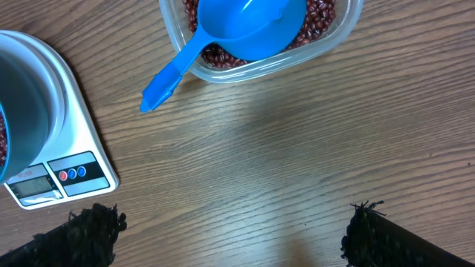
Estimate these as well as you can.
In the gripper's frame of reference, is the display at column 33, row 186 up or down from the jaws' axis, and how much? down: 12.8 cm
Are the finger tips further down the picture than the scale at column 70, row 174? yep
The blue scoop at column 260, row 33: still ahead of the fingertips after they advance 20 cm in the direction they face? nope
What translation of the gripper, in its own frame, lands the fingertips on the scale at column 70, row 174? left: 21.6 cm; down: 10.8 cm; forward: 18.6 cm
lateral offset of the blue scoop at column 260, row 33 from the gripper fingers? right: 1.8 cm
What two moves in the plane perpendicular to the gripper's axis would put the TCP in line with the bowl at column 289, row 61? right: 4.5 cm; up: 4.1 cm
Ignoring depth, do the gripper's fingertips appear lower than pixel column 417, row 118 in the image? yep
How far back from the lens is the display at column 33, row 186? 32.1 cm
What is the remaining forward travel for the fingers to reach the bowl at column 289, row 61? 13.8 cm
